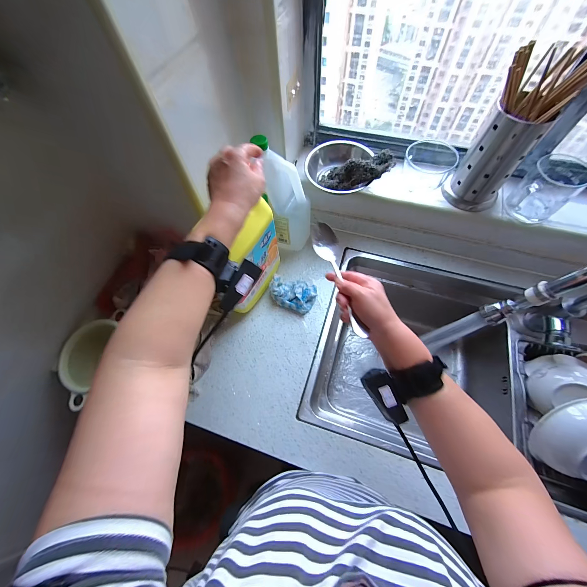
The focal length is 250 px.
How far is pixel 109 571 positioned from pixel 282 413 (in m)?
0.395

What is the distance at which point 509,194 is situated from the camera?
1.843 ft

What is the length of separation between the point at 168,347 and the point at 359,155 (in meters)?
0.593

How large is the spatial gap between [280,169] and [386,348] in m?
0.409

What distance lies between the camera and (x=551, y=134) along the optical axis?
508 mm

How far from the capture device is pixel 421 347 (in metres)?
0.326

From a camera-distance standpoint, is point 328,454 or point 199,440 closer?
point 328,454

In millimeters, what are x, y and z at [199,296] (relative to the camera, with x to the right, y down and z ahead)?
(-98, 3, 264)

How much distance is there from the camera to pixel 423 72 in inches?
25.97

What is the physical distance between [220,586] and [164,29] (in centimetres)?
55.9

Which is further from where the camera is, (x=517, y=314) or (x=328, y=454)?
(x=517, y=314)

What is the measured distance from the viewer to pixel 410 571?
19.2cm

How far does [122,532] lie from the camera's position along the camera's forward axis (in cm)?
14.4

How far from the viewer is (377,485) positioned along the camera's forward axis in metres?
0.447

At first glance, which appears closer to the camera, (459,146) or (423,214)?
(459,146)

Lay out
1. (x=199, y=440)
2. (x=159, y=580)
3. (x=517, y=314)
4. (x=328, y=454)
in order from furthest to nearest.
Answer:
1. (x=199, y=440)
2. (x=517, y=314)
3. (x=328, y=454)
4. (x=159, y=580)

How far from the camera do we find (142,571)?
14.3cm

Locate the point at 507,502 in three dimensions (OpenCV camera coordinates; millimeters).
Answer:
(203, 199, 242)

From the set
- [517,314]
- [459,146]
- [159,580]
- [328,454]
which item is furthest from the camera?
[517,314]

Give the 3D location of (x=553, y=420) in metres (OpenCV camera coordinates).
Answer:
(0.484, 0.235, 0.472)

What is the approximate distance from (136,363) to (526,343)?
792 millimetres

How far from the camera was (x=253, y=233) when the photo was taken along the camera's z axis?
18.70 inches

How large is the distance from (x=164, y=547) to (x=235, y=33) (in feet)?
2.111
